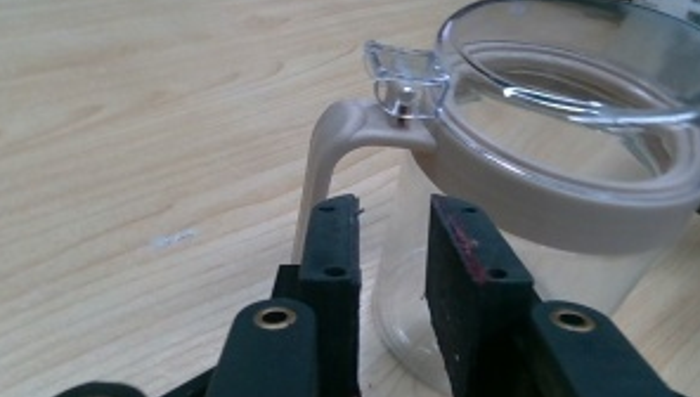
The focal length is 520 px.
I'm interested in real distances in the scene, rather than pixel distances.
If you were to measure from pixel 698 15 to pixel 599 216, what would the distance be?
0.28 meters

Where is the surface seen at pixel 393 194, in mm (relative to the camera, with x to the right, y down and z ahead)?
(21, -2, 251)

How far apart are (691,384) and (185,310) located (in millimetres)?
188

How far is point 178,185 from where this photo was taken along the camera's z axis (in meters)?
0.24

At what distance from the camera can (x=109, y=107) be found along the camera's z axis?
0.28 meters

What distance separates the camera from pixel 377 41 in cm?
38.7

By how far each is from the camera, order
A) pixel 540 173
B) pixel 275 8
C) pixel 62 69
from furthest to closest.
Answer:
pixel 275 8, pixel 62 69, pixel 540 173

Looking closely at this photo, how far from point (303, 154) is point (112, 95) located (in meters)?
0.12

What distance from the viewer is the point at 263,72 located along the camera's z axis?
1.083 feet

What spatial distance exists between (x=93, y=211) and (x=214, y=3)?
24.5 centimetres

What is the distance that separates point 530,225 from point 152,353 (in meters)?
0.13

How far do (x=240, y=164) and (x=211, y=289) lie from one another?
0.08 meters

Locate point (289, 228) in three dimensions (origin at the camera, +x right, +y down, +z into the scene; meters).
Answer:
(-0.026, 0.013, 0.224)

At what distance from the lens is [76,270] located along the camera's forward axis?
193 mm

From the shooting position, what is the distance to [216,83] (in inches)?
12.24

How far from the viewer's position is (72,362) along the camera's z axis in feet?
0.54

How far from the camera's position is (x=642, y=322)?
20.7 cm

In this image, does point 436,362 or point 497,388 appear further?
point 436,362

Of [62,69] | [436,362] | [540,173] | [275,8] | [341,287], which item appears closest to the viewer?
[341,287]

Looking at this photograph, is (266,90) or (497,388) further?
(266,90)

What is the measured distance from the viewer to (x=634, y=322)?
0.678 feet

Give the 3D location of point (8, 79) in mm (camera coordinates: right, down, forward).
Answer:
(-193, -67, 287)

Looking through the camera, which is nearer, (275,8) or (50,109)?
(50,109)
